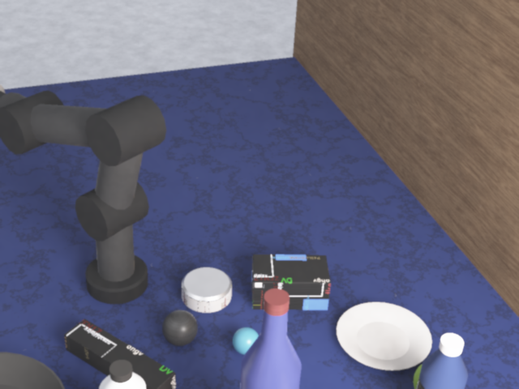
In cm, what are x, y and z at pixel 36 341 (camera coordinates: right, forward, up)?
(-35.6, 130.1, -23.4)

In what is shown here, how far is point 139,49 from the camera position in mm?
3728

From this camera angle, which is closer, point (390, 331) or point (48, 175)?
point (390, 331)

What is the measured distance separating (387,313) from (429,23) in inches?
21.66

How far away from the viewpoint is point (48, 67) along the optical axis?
3540 mm

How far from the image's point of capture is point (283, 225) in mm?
1582

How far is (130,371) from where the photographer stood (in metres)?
1.081

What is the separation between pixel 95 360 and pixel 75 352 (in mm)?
44

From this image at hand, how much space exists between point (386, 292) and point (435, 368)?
0.347m

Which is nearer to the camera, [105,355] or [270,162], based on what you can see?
[105,355]

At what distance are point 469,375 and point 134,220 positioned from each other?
588 mm

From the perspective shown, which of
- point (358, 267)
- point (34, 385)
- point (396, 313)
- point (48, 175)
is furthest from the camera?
point (48, 175)

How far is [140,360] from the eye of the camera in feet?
4.029

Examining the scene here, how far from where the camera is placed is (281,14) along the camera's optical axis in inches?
163.00

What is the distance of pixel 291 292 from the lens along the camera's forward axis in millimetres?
1366

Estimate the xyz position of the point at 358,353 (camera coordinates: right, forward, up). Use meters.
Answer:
(0.156, 1.296, -0.253)

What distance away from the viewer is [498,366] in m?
1.304
